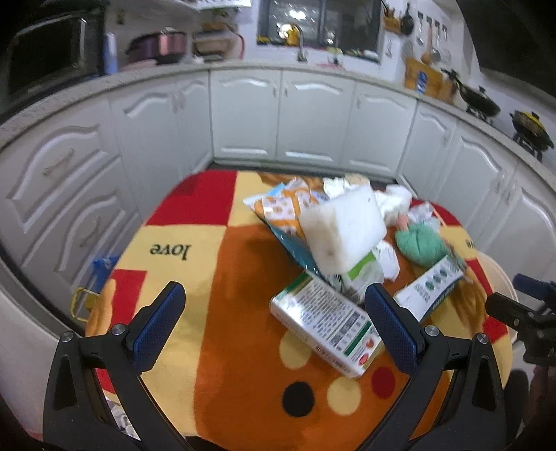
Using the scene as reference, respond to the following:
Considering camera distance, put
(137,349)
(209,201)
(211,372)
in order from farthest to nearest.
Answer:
(209,201) → (211,372) → (137,349)

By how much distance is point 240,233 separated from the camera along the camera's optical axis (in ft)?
0.89

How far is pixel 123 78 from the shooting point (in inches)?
15.32

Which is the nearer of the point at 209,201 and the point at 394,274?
the point at 394,274

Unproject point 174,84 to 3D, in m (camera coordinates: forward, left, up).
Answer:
(0.710, 0.442, 0.628)

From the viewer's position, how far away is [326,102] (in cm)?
113.2

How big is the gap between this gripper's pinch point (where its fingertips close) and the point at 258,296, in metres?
0.09

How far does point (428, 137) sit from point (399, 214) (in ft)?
3.78

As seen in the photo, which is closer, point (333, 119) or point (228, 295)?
point (228, 295)

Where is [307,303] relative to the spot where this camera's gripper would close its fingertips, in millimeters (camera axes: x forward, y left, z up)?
(44, -28, -31)

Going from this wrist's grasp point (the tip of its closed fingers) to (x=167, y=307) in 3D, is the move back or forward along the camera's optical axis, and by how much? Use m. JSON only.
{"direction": "back", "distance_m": 0.046}

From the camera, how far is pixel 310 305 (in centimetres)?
17.3

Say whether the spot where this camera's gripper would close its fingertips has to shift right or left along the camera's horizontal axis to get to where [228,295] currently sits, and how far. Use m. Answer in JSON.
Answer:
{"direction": "left", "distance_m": 0.047}

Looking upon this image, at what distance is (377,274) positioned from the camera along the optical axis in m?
0.20

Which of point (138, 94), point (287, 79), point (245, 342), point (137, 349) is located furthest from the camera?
point (287, 79)

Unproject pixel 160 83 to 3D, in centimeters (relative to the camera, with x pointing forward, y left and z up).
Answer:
(60.7, 44.9, 56.3)

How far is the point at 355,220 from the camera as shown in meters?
0.17

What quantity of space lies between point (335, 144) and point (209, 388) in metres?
1.45

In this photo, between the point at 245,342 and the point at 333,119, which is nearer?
the point at 245,342

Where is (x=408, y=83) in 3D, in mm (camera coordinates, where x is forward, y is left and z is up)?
(1085, -988, 1061)

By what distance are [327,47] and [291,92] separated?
2.620ft

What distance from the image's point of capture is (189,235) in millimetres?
263

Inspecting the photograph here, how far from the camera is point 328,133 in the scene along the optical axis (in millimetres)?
1277

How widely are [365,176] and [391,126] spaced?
0.43 meters

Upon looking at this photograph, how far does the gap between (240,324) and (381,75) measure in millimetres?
2030

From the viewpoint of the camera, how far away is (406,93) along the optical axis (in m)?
0.98

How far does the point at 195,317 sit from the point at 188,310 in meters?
0.01
